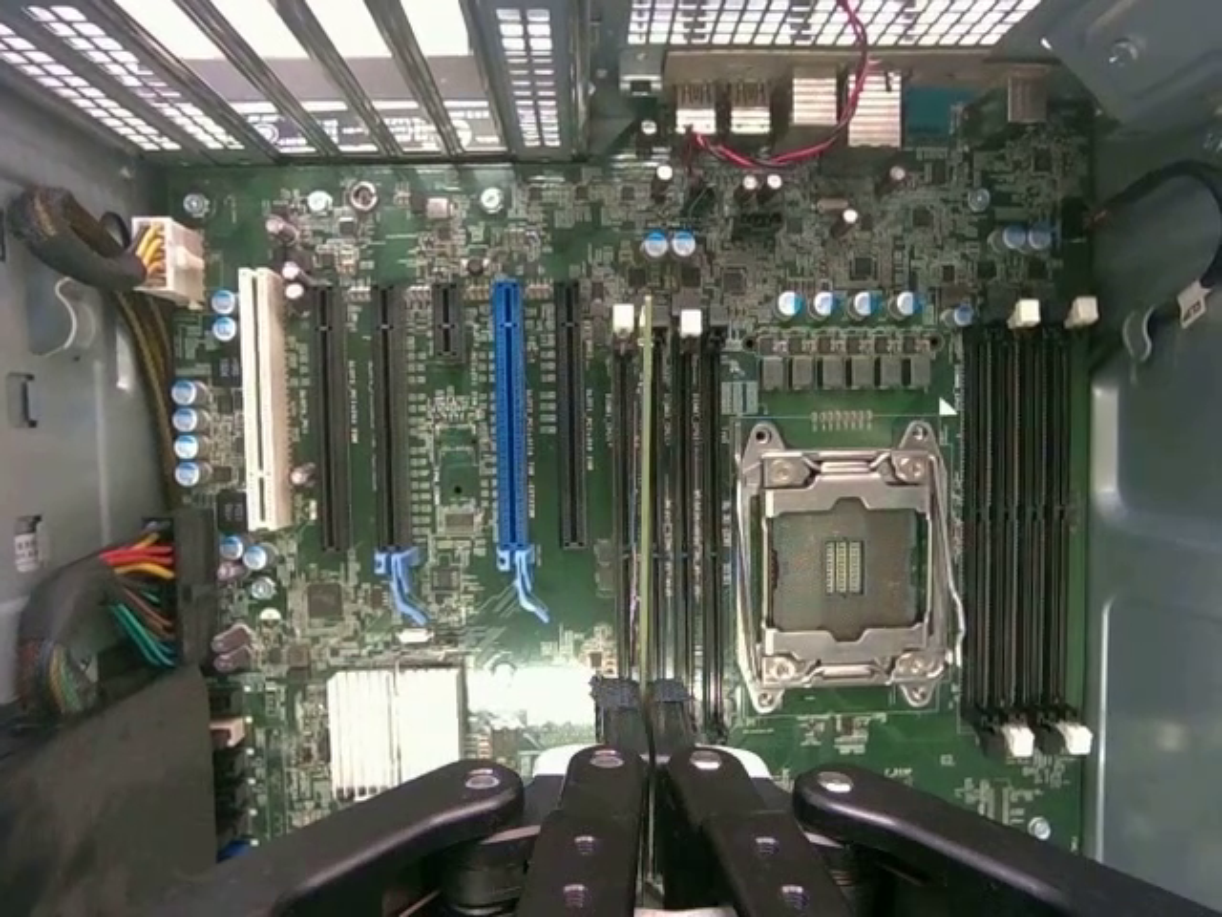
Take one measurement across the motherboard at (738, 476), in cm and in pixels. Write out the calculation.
Actual size ≈ 31.4 cm
Edge pixels: (180, 476), (1083, 476)
Size in the image = 1083 − 180 = 903 px
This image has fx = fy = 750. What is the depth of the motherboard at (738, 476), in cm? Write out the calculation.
Distance from the camera = focal length × actual size / size in the image = 750 × 31.4 / 903 = 26.1 cm
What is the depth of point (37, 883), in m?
0.165
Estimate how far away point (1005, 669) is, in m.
0.267
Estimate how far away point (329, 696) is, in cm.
25.4
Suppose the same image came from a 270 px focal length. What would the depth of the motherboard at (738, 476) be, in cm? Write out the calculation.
Distance from the camera = focal length × actual size / size in the image = 270 × 31.4 / 903 = 9.4 cm
